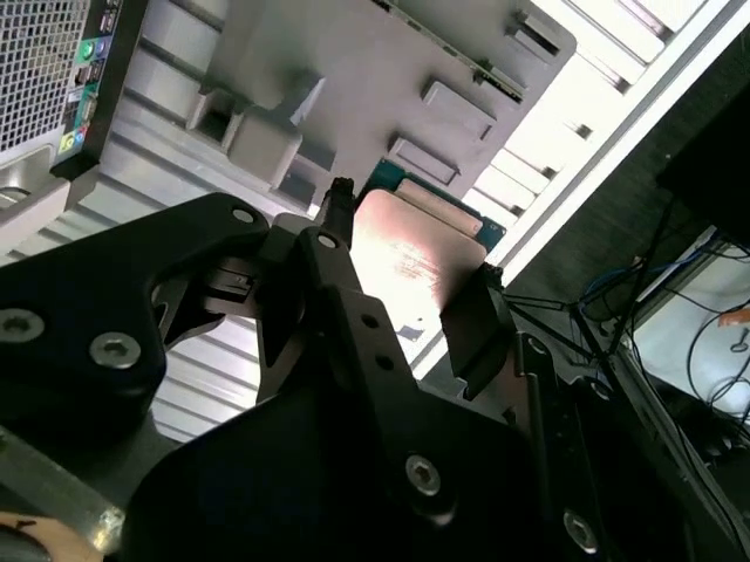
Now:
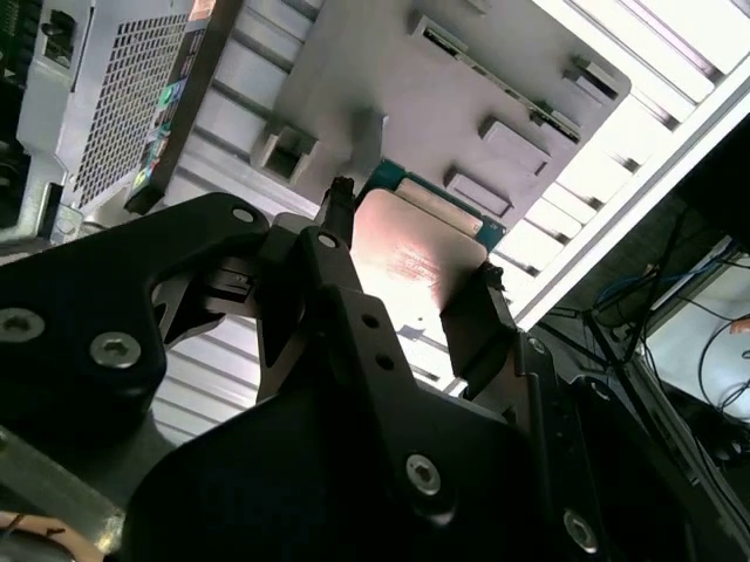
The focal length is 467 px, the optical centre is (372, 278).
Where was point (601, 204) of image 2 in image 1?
[554, 173]
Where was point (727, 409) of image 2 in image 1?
[716, 403]
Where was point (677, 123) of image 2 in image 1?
[628, 85]
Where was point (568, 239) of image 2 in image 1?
[522, 211]
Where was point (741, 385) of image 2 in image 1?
[730, 379]
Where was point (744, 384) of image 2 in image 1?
[734, 378]
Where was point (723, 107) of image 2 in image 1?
[675, 67]
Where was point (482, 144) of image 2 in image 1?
[423, 107]
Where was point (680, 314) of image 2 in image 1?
[667, 306]
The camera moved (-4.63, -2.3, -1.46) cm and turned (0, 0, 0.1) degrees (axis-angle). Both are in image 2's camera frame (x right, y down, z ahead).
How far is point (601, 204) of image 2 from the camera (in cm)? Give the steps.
Same point in image 1: (554, 173)
Lens distortion: small
With the camera's turn undone = (554, 173) rotated by (0, 0, -0.1) degrees = (554, 173)
Shift in x = 554 − 601 = -47 px
Pixels from centre = 554 − 372 = 182 px
Depth = (focal length × move right − pixels from centre × move ahead) / shift = (467 × (-4.63) − 182 × (-1.46)) / (-47) = (-2162.21 − (-265.72)) / (-47) = -1896.49 / (-47) = 40.4 cm
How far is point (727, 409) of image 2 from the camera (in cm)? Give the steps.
Same point in image 1: (716, 403)
Lens distortion: small
With the camera's turn undone = (716, 403) rotated by (0, 0, -0.1) degrees = (716, 402)
Shift in x = 716 − 727 = -11 px
Pixels from centre = 716 − 372 = 344 px
Depth = (focal length × move right − pixels from centre × move ahead) / shift = (467 × (-4.63) − 344 × (-1.46)) / (-11) = (-2162.21 − (-502.24)) / (-11) = -1659.97 / (-11) = 150.9 cm
